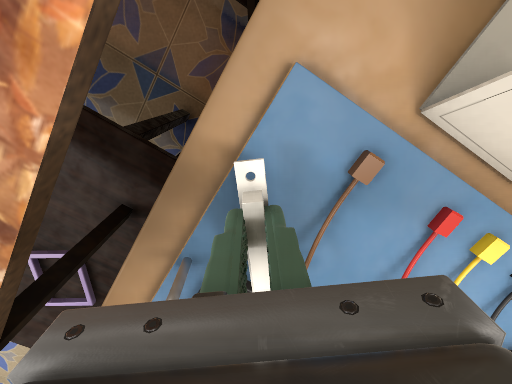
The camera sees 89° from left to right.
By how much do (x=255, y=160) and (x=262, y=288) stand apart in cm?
8.1

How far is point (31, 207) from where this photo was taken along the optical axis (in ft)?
0.494

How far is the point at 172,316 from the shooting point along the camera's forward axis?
69 mm

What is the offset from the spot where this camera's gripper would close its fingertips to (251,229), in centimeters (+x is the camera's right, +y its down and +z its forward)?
(-0.2, 0.4, -1.2)

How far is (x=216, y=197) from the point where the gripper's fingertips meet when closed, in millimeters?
46

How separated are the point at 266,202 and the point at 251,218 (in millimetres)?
20

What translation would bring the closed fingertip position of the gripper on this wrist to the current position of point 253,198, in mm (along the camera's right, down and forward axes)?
(-1, -14, -14)

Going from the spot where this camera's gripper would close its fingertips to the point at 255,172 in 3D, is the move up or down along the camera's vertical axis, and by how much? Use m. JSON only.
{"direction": "up", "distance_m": 0.030}

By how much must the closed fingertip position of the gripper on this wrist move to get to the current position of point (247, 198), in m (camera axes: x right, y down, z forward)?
(-0.005, -0.014, -0.013)

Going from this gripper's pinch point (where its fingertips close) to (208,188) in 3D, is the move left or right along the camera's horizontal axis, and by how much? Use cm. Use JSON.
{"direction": "left", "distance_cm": 3.7}

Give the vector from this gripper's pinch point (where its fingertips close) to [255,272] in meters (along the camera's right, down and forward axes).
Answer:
(0.000, 0.032, -0.001)

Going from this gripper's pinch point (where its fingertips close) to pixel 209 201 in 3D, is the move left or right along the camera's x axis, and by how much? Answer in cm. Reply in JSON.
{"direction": "left", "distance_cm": 3.7}

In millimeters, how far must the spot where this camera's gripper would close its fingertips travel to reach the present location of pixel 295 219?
51

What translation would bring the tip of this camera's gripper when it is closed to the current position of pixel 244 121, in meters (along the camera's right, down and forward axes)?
(-0.008, -0.069, 0.024)

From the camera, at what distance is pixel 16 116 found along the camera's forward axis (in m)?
0.127

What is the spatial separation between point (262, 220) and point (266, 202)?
0.019 metres

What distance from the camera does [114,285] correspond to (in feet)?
0.789

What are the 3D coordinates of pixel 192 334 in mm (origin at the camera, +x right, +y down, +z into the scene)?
(-15, 35, 63)

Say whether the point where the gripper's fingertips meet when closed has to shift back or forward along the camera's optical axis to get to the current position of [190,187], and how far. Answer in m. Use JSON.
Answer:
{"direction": "forward", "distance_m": 0.043}

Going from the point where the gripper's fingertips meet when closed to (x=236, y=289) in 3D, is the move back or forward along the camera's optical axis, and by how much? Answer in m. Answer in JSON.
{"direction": "back", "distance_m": 0.068}
